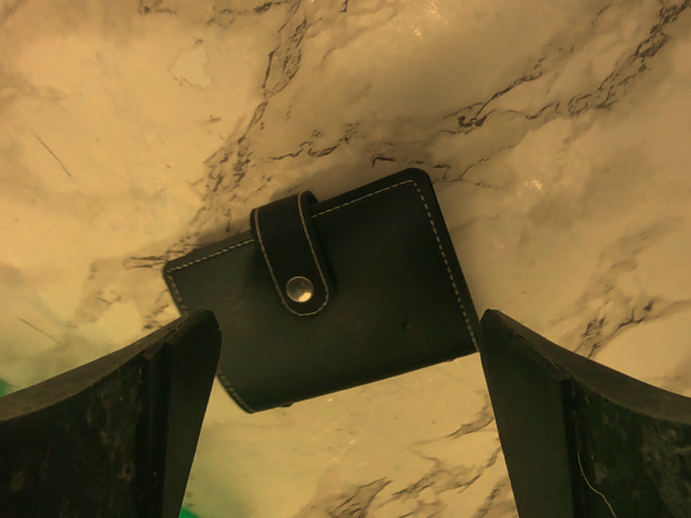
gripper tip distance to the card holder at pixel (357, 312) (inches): 1.0
